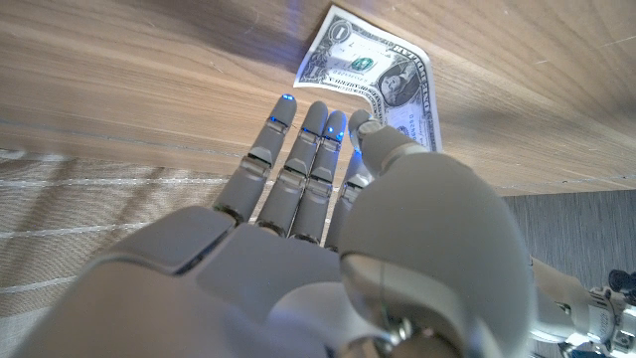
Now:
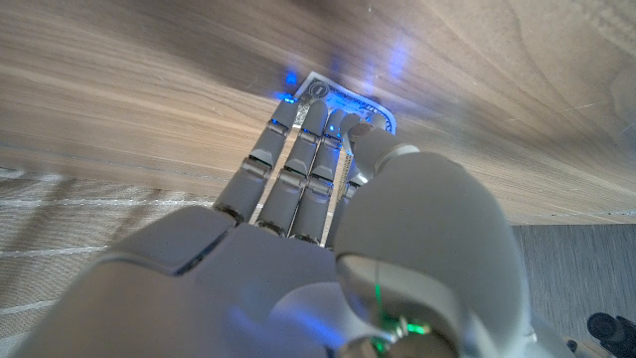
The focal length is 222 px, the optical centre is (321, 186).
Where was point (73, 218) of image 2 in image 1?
[78, 198]
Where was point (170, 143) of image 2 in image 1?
[168, 111]
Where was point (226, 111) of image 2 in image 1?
[225, 67]
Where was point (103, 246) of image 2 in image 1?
[111, 225]
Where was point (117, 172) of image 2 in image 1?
[118, 149]
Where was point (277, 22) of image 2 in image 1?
out of view
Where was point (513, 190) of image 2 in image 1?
[527, 153]
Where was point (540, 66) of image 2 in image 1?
out of view
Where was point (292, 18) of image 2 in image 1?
out of view
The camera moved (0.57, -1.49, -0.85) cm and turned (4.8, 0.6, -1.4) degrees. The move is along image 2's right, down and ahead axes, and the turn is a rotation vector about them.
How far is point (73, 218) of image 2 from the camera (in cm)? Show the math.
Same point in image 1: (78, 198)
Lens distortion: small
Without the rotation = (78, 198) rotated by (-4.8, -0.6, 1.4) degrees = (71, 211)
Shift in y = 211 − 218 = -7 px, too small to triangulate
Depth by eye ≈ 54.9 cm
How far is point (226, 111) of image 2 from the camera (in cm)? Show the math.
Same point in image 1: (225, 67)
Lens distortion: small, but non-square pixels can throw off triangulation
Depth by eye ≈ 18.8 cm
